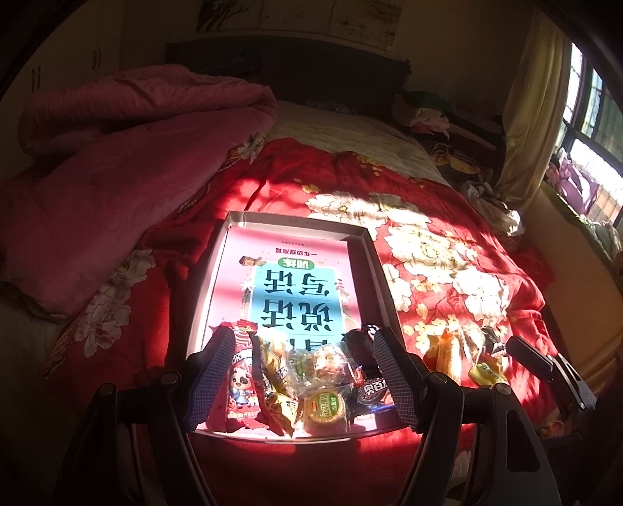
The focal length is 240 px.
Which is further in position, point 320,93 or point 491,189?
point 320,93

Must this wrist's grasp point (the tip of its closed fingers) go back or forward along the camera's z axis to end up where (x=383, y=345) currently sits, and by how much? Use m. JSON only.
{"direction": "back", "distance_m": 0.028}

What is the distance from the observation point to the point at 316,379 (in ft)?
0.689

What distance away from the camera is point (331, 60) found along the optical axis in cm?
141.8

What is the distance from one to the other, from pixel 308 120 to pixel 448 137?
1050 millimetres

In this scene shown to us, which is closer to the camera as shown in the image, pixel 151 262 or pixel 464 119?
pixel 151 262

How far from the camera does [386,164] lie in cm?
76.3

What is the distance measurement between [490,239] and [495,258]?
11.4 cm

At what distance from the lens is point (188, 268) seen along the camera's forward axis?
0.291 meters

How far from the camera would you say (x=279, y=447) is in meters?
0.178

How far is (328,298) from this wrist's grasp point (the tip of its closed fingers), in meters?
0.180

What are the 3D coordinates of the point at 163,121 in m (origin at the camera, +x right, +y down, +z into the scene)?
(-0.388, -0.394, 0.478)

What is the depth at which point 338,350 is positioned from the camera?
0.222 m

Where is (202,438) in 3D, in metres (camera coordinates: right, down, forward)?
(-0.097, 0.159, 0.167)

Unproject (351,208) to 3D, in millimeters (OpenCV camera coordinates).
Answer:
(90, -116, 468)

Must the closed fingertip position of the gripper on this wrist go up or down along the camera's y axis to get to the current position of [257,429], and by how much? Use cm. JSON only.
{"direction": "down", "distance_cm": 10.6}

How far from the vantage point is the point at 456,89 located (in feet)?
4.378

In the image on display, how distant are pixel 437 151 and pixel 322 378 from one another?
5.502 feet

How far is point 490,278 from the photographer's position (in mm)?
358

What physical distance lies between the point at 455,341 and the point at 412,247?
20.2 centimetres

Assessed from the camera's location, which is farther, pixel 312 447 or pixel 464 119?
pixel 464 119

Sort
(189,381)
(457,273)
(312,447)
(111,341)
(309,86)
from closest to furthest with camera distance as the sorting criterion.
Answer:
(189,381), (312,447), (111,341), (457,273), (309,86)

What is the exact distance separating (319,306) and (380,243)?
18.3 centimetres

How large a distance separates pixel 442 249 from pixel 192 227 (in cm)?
44.4

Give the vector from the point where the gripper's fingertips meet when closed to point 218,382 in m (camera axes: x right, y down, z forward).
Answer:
(-0.037, 0.015, -0.041)

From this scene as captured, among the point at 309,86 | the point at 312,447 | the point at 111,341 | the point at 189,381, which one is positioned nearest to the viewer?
the point at 189,381

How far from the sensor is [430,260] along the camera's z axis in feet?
1.294
